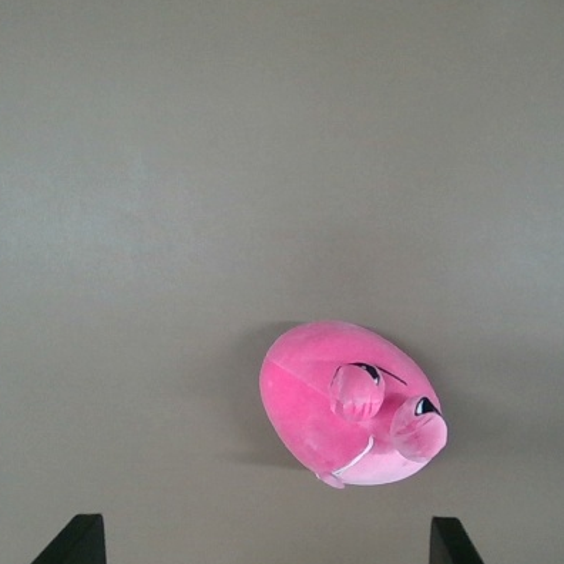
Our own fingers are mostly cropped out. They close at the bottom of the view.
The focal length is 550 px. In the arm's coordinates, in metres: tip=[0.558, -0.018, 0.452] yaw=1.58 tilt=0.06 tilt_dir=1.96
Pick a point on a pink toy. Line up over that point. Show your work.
Pink toy: at (349, 423)
Going straight down, the gripper lands at: (272, 381)
Error right in the image ~ 0.064 m
Error up in the image ~ -0.028 m
Image right, in the arm's axes = (cos(yaw), sin(yaw)) = (cos(1.58), sin(1.58)) = (-0.009, 1.000)
Image up, in the arm's axes = (-sin(yaw), cos(yaw)) = (-1.000, -0.009)
Move = error right * image right + error up * image up = 0.064 * (-0.009, 1.000) + (-0.028) * (-1.000, -0.009) = (0.027, 0.064) m
Goal = tip + move = (0.558, -0.018) + (0.027, 0.064) = (0.585, 0.046) m
Distance to move = sqrt(0.027**2 + 0.064**2) = 0.069 m
Lined up to begin with (within 0.02 m)? 0.069 >= 0.02, so no
